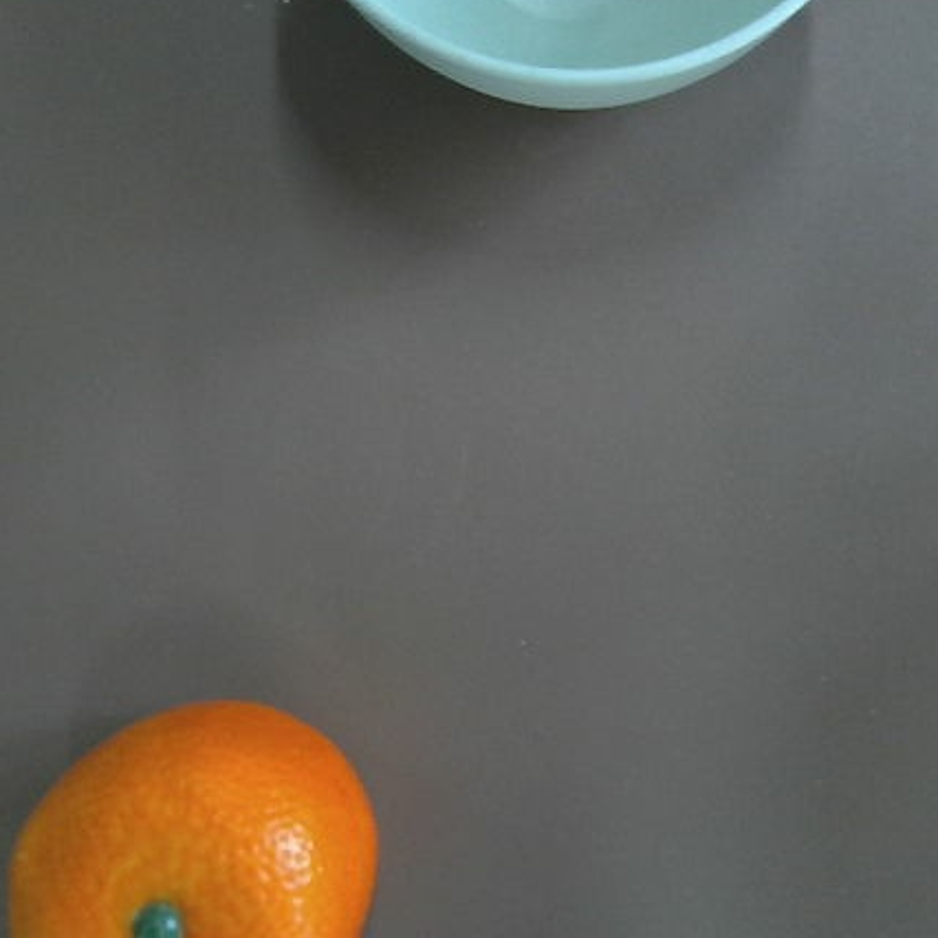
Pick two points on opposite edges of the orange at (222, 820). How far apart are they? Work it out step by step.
Actual size ≈ 7.0 cm
Edges: (27, 820), (375, 820)
Apparent size = 375 − 27 = 348 px
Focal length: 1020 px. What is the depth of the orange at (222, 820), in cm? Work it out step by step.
Distance from the camera = focal length × actual size / apparent size = 1020 × 7.0 / 348 = 20.5 cm
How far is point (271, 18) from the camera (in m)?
0.264
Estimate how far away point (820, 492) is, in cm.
25.4
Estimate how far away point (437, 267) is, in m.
0.258
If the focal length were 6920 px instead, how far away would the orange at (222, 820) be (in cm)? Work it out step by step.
Distance from the camera = focal length × actual size / apparent size = 6920 × 7.0 / 348 = 139.2 cm
